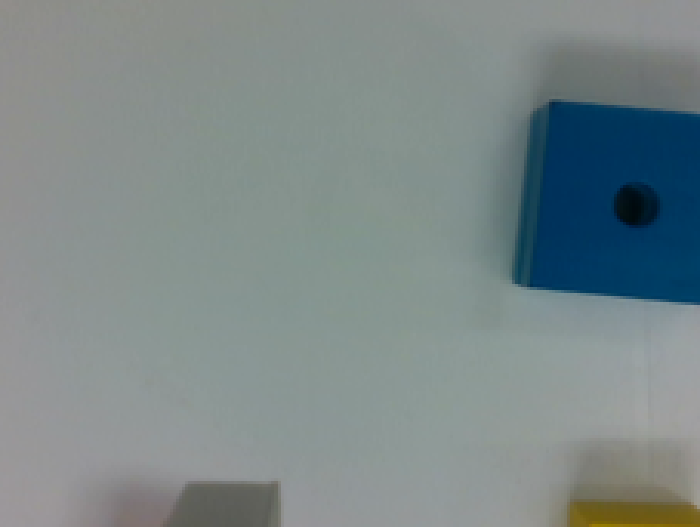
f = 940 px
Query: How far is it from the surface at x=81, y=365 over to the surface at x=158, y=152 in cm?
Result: Just about 8.9 cm.
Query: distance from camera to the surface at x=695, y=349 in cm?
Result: 37.9 cm from the camera.
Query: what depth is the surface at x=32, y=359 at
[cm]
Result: It's 37.1 cm away.
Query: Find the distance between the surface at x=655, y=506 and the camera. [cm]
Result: Somewhere near 37.7 cm.
